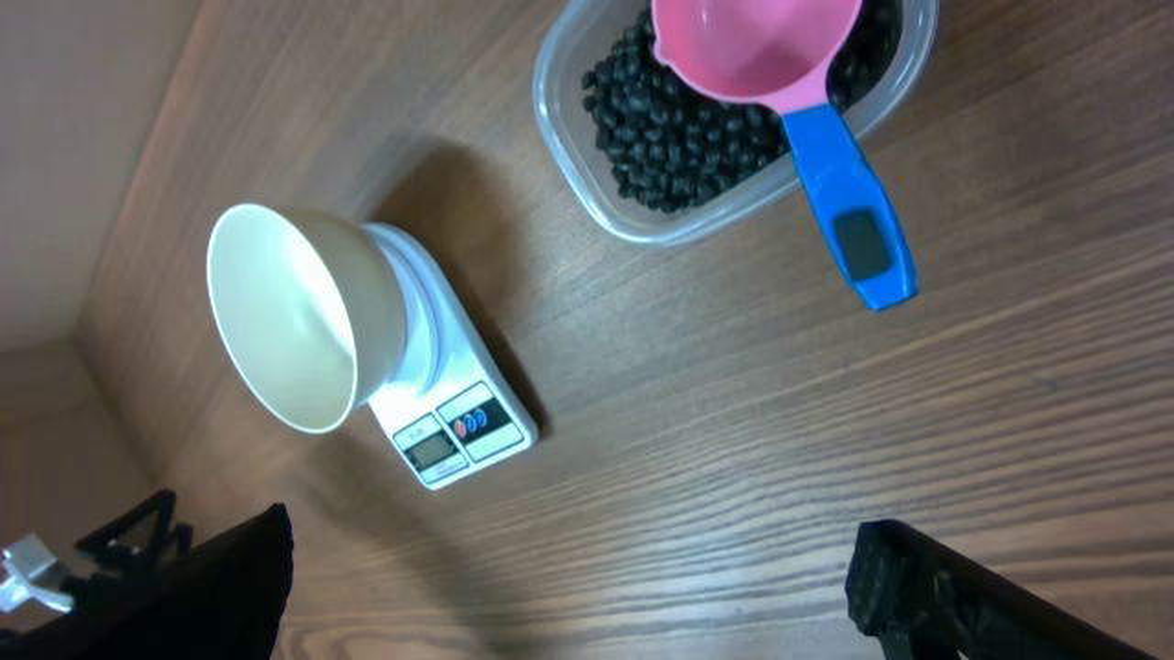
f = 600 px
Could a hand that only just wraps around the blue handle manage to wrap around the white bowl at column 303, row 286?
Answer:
no
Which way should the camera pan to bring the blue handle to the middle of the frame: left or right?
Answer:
right
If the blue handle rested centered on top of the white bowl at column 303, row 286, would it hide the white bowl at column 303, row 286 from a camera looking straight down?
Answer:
no
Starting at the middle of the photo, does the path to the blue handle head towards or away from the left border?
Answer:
away from
